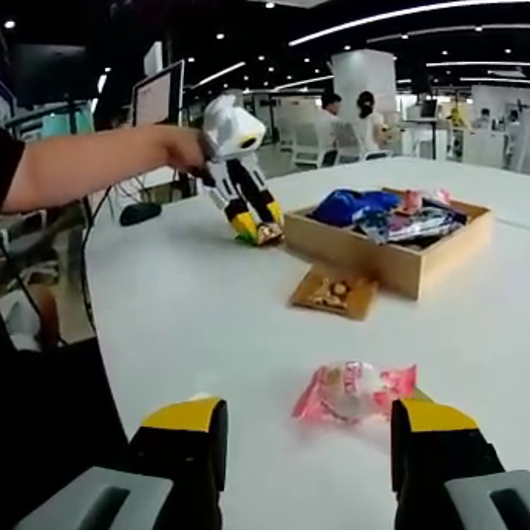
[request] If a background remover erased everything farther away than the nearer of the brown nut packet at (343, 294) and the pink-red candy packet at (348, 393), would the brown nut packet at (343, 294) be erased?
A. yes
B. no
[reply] A. yes
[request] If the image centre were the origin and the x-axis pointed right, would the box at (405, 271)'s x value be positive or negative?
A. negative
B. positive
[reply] B. positive
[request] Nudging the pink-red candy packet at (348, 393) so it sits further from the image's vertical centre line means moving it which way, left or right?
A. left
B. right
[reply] B. right
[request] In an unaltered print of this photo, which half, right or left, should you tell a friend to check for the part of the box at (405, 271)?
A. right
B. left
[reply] A. right
